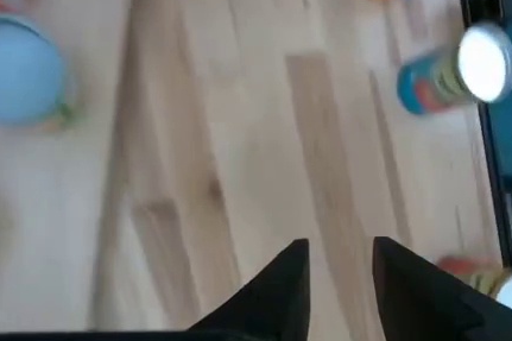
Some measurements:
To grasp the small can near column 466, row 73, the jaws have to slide right.
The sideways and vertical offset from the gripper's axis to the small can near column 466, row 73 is 5.3 inches right and 1.4 inches up.
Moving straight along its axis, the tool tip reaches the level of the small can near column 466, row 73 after 10.4 inches.
